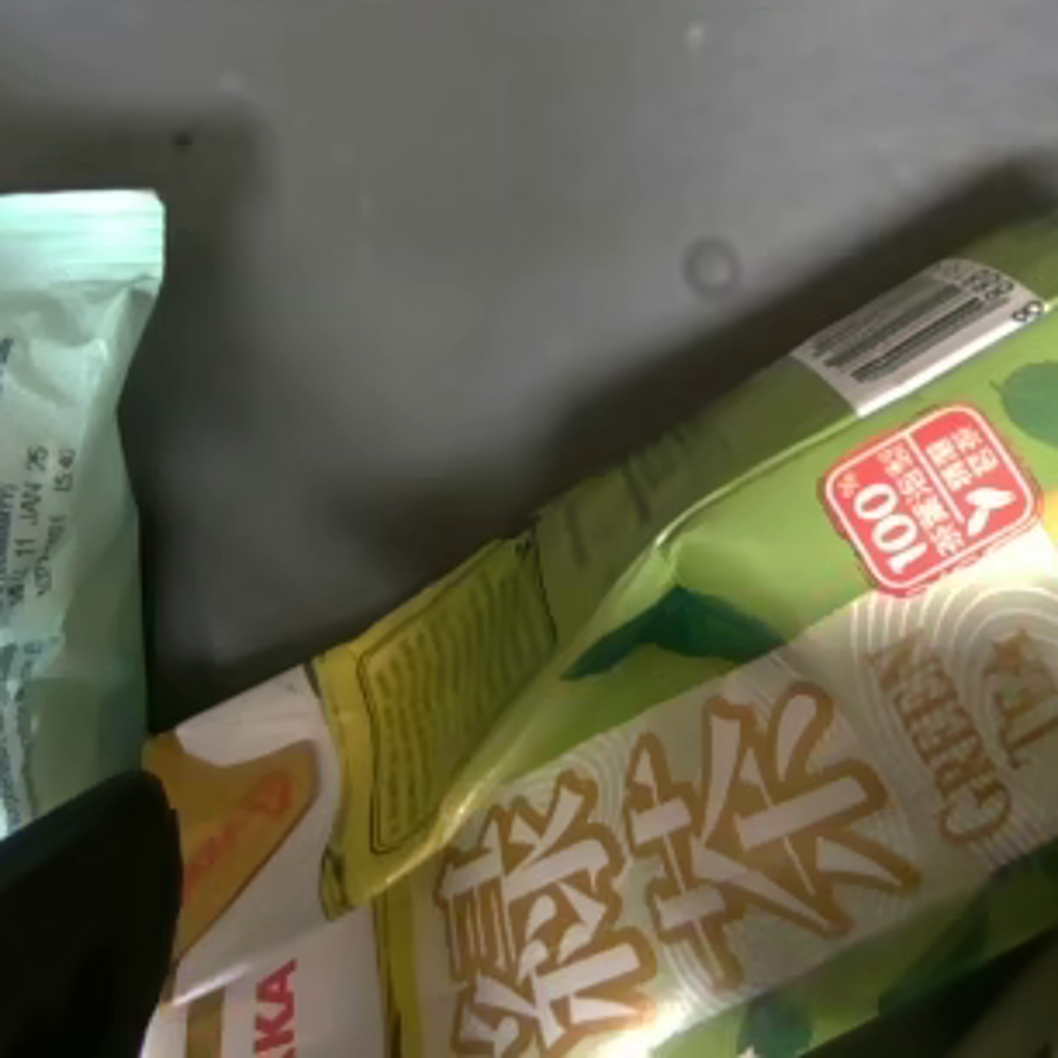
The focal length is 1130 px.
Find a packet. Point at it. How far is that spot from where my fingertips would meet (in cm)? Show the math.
Where the fingertips would meet: pixel (651, 837), depth ≈ 9.5 cm
Packet: pixel (783, 717), depth ≈ 9.4 cm
Ahead = object depth − fingertip depth = 9.4 − 9.5 = -0.1 cm
Right of the fingertips ≈ 1.1 cm
Down from the fingertips ≈ -1.0 cm
Total distance = √(ahead² + right² + down²) = √((-0.1)² + 1.1² + (-1.0)²) = 1.5 cm
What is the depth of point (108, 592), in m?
0.13
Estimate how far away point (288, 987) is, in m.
0.10
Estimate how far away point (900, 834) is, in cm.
9.2
